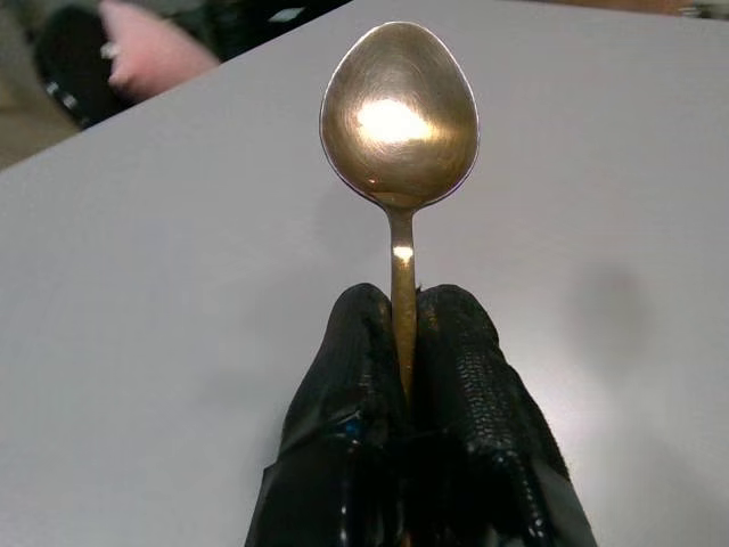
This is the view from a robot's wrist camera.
Judge whether point (x=447, y=136) lies more than 6.5 centimetres away from the camera. Reply YES or NO. YES
Depth to the gold-coloured spoon at (x=398, y=114), please. 11.8 centimetres
Which is nearer to us in this shot, point (x=640, y=418) or point (x=609, y=327)? point (x=640, y=418)
Where along the depth axis is point (x=464, y=354), counting from the camera? 7.0 centimetres
